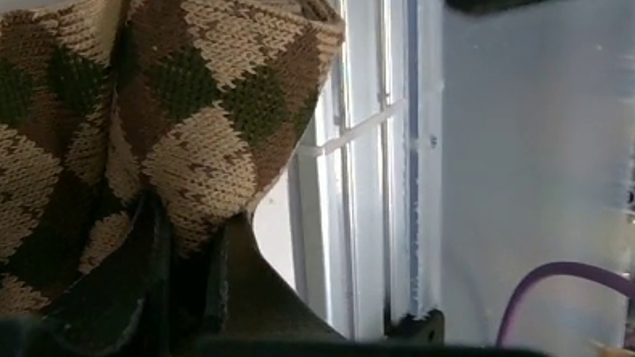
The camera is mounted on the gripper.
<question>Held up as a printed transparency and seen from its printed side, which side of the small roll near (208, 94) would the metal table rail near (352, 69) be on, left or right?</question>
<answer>right</answer>
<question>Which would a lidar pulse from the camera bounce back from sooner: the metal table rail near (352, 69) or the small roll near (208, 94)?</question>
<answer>the small roll</answer>
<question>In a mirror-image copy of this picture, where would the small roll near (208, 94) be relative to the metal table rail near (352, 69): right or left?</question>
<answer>right</answer>
